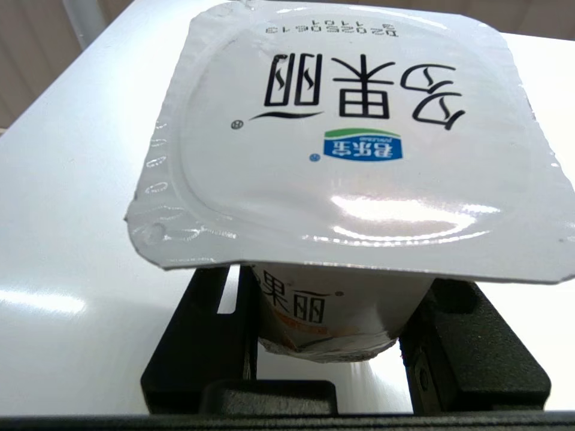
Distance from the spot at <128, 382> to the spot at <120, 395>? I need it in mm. 5 mm
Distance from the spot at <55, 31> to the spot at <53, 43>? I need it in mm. 26 mm
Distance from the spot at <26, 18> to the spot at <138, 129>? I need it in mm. 582 mm
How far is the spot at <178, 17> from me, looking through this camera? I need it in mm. 290 mm
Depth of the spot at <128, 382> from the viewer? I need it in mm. 138 mm
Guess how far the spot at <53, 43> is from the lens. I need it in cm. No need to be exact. 65 cm
